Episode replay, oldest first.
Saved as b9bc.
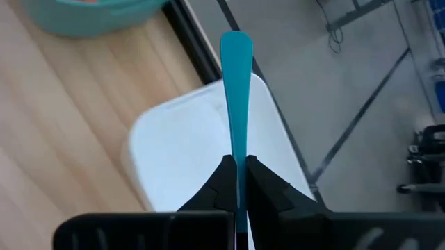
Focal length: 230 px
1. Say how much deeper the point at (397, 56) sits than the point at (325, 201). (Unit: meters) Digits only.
1.476
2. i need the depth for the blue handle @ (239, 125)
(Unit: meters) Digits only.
0.112
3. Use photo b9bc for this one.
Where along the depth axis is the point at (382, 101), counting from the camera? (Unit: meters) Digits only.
2.715
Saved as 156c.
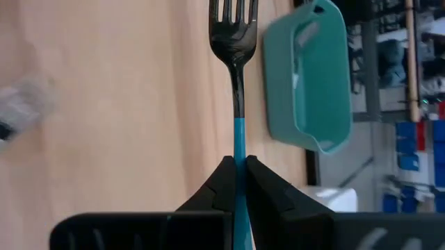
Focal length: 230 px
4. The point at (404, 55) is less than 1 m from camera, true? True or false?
False
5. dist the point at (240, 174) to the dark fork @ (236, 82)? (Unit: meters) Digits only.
0.043
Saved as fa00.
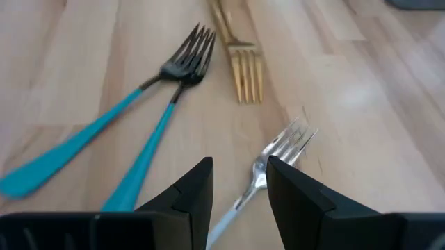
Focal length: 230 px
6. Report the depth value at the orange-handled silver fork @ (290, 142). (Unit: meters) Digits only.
0.168
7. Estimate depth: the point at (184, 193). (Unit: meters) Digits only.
0.068
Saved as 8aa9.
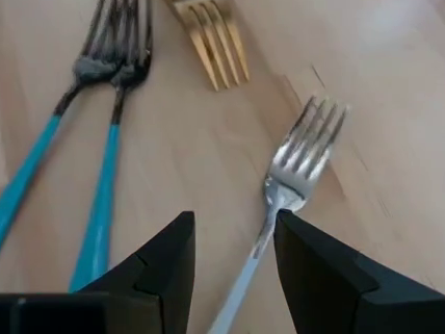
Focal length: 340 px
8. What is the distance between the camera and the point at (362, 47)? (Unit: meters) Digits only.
0.189
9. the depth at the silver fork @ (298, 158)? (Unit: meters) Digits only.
0.157
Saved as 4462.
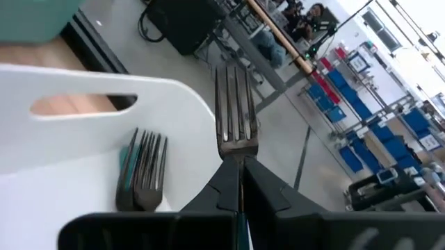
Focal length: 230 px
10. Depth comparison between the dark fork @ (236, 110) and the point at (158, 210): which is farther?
point at (158, 210)
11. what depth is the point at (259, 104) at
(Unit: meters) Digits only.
2.515
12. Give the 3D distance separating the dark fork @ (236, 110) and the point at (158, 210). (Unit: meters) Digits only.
0.107
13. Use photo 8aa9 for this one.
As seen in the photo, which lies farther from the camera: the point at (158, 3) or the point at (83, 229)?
point at (158, 3)
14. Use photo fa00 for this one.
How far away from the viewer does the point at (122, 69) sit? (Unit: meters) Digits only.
0.180
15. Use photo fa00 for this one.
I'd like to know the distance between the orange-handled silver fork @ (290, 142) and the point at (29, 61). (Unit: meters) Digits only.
0.207
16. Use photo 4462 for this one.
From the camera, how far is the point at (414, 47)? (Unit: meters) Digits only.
3.760
